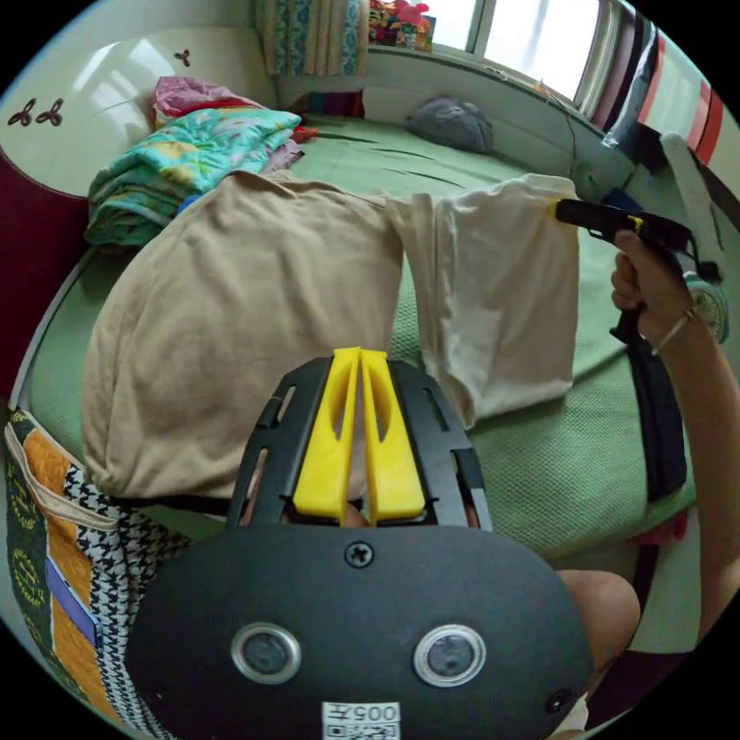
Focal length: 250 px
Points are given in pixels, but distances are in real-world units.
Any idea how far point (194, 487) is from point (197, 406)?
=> ~2.5 inches
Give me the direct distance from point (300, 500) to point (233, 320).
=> ~6.4 inches
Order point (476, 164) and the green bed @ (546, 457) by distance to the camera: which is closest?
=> the green bed @ (546, 457)
